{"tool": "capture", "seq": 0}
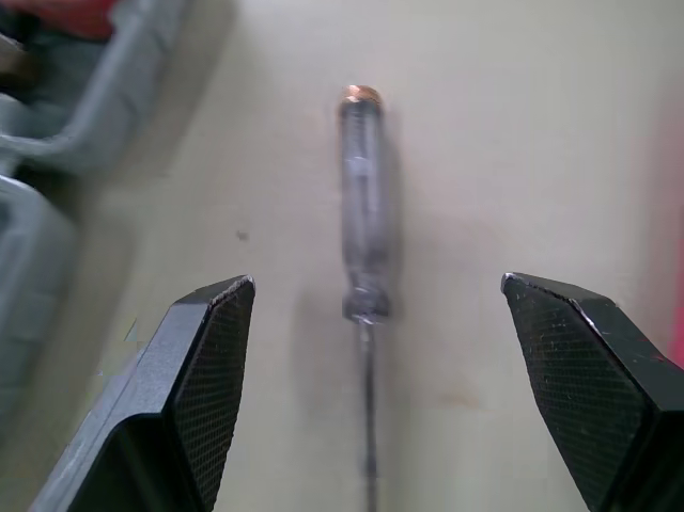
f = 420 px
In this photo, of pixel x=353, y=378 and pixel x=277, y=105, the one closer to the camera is pixel x=353, y=378.
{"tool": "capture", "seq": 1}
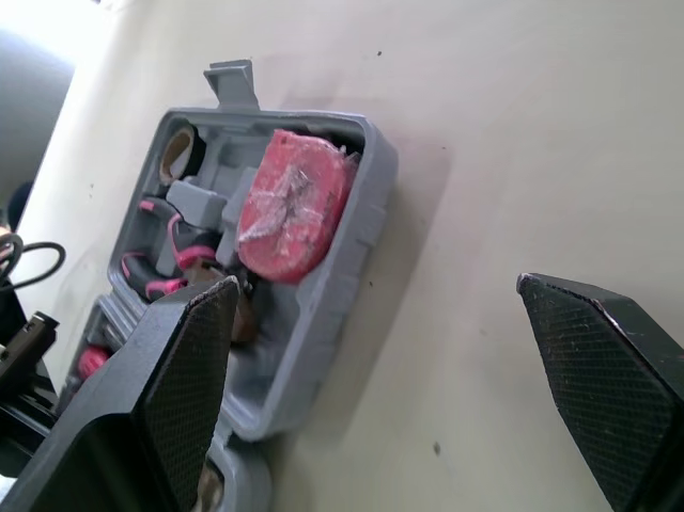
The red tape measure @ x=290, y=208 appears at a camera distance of 6.2 inches.
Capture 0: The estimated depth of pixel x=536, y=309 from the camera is 3.5 inches.
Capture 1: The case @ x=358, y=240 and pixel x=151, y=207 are 6.9 inches apart.
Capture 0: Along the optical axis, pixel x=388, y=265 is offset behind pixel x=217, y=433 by 1.8 inches.
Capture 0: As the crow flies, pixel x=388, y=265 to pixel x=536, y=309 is 1.7 inches.
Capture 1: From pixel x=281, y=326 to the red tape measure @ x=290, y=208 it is 1.8 inches.
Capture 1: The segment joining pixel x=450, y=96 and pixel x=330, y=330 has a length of 3.6 inches.
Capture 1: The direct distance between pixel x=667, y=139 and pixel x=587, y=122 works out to 0.8 inches.
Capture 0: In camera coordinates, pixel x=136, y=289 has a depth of 4.8 inches.
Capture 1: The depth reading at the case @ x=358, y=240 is 5.7 inches.
